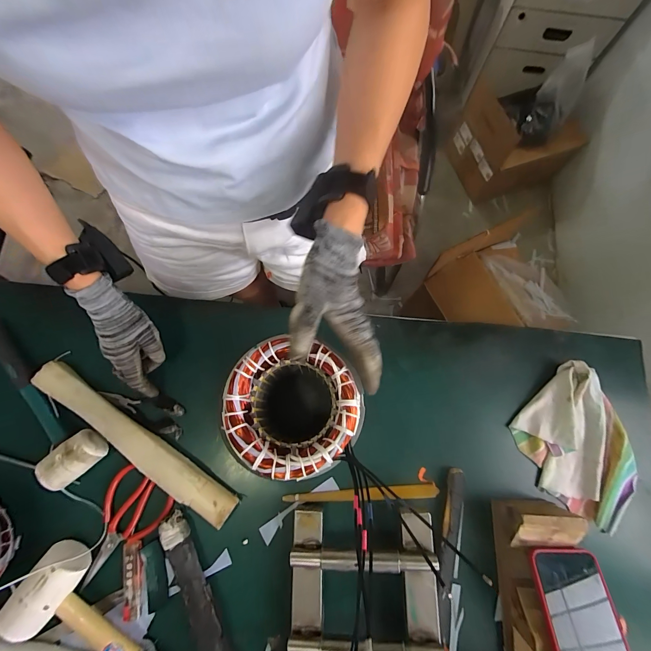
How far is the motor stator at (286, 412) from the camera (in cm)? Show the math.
Edges: (284, 334), (284, 480)
Actual size ≈ 17.6 cm
Apparent size = 480 − 334 = 146 px
Focal length ≈ 320 px
Distance from the camera = focal length × actual size ÷ apparent size = 320 × 17.6 ÷ 146 = 38.6 cm
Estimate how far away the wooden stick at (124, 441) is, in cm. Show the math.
Edges: (39, 369), (229, 516)
Actual size ≈ 33.5 cm
Apparent size = √((229 − 39)² + (516 − 369)²) = 240 px
Distance from the camera = focal length × actual size ÷ apparent size = 320 × 33.5 ÷ 240 = 44.7 cm
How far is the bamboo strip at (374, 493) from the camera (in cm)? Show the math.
Edges: (283, 502), (438, 489)
Actual size ≈ 21.9 cm
Apparent size = √((438 − 283)² + (502 − 489)²) = 156 px
Distance from the camera = focal length × actual size ÷ apparent size = 320 × 21.9 ÷ 156 = 44.9 cm
